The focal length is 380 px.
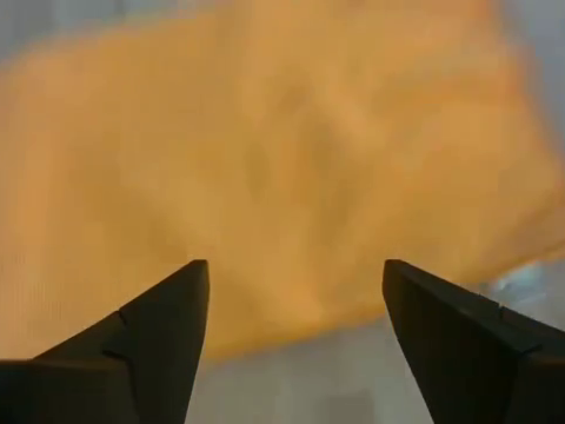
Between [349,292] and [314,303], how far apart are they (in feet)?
0.056

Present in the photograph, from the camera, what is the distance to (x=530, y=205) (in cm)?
18.5

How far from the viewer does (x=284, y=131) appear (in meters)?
0.203

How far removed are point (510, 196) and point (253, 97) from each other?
0.138 meters

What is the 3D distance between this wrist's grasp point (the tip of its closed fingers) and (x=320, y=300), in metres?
0.081

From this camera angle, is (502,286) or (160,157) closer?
(502,286)

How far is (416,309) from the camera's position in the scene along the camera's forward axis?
9.1 centimetres

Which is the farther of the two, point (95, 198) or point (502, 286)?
point (95, 198)

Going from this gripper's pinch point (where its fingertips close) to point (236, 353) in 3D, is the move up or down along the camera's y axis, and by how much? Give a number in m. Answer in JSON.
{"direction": "down", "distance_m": 0.050}

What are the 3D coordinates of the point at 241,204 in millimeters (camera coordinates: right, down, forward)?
(-21, -4, 198)

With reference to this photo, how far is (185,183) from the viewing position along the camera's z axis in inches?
7.98

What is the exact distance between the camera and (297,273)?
18.9 centimetres

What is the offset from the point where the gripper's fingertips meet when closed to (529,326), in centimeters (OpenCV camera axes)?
(3.8, 0.3, -3.8)

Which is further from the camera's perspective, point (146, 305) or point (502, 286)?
point (502, 286)

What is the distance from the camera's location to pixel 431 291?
0.086m

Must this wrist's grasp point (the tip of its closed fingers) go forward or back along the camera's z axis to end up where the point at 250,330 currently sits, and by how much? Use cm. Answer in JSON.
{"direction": "forward", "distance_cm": 7.6}

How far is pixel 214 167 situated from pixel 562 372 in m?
0.172

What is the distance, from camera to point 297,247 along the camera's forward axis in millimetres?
191

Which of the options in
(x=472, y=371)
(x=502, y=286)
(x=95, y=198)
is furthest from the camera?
(x=95, y=198)

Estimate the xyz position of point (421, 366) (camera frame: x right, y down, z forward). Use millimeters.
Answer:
(32, 35, 89)

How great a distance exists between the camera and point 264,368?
18.3 cm

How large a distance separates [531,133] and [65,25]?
0.268 meters

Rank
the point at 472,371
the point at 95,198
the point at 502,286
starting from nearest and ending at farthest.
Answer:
the point at 472,371
the point at 502,286
the point at 95,198

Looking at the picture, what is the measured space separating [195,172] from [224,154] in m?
0.018

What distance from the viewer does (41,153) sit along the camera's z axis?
21.4cm

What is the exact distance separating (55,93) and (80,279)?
111 millimetres

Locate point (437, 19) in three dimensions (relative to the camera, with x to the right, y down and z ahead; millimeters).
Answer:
(82, -103, 206)
